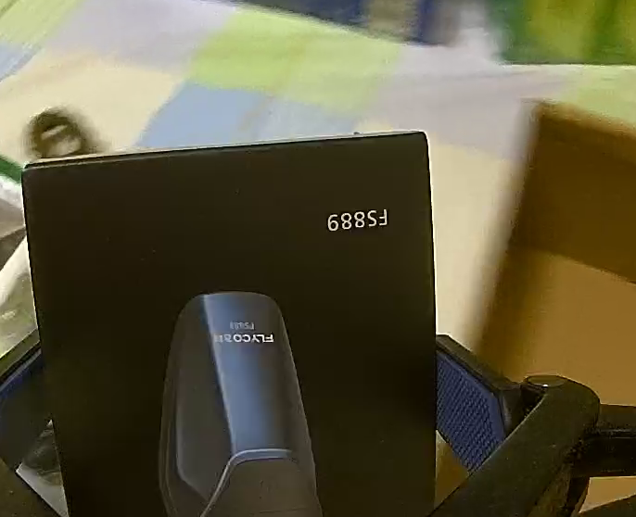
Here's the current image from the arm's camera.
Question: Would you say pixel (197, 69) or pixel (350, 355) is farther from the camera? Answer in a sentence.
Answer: It would be pixel (197, 69).

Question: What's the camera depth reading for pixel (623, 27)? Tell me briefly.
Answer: 50.2 cm.

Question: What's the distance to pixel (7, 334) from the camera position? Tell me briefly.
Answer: Looks like 38.8 cm.

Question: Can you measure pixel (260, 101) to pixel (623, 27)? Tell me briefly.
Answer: ~30.1 cm

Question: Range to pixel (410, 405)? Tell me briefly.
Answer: Maybe 11.6 cm.

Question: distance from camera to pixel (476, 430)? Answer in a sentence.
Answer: Pixel (476, 430) sits about 10.5 cm away.

